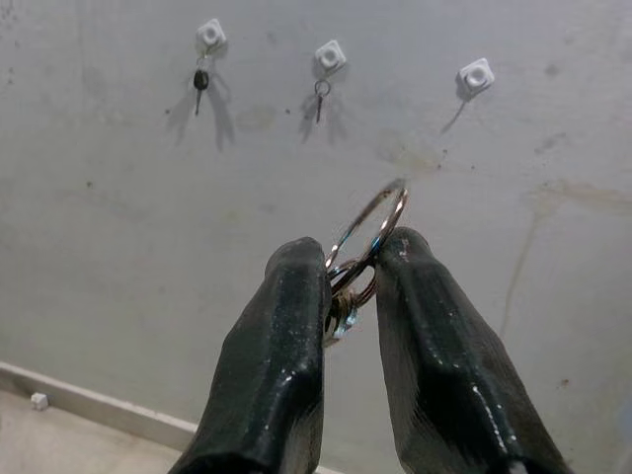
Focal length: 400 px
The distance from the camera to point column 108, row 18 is 0.806 m.
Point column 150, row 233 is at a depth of 0.886 m.
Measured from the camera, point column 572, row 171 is 0.667 m away.
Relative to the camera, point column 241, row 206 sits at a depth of 0.823 m.
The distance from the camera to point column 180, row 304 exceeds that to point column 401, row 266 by 0.833 m.
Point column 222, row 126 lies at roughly 0.787 m from the camera.
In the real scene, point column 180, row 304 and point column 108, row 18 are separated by 0.619 m, point to point.
